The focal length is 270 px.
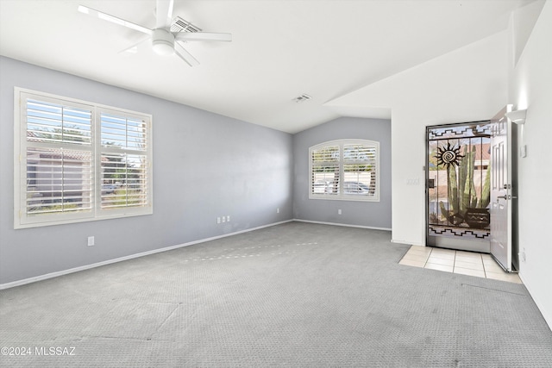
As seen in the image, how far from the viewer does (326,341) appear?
203 cm

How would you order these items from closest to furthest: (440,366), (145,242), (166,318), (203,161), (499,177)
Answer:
(440,366) → (166,318) → (499,177) → (145,242) → (203,161)

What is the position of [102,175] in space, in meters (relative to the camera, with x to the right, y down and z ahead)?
(-2.47, -0.12, 3.88)

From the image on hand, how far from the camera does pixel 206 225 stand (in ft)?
17.9

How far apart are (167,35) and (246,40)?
3.45 feet

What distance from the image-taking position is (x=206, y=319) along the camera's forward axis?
236cm

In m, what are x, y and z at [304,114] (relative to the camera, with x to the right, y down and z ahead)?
(0.69, -1.68, 6.56)

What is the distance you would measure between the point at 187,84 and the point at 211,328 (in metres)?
3.43

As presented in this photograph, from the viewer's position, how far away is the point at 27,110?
10.5 feet

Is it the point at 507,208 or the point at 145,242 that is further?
the point at 145,242

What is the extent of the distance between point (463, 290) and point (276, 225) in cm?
476

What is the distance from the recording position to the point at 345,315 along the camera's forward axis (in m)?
2.41

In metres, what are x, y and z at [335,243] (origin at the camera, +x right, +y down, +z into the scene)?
(1.12, 1.13, 5.20)

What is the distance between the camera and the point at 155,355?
1.87 metres

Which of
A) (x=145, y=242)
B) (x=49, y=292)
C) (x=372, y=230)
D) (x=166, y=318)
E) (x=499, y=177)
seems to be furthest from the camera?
(x=372, y=230)

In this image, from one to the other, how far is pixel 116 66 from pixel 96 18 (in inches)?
34.9

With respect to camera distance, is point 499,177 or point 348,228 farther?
point 348,228

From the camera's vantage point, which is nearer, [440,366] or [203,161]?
[440,366]

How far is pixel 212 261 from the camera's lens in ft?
13.4

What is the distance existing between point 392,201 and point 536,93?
284 cm

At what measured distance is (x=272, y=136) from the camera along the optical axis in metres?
7.36

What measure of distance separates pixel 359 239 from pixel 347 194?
1.91 meters

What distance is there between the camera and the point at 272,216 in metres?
7.39
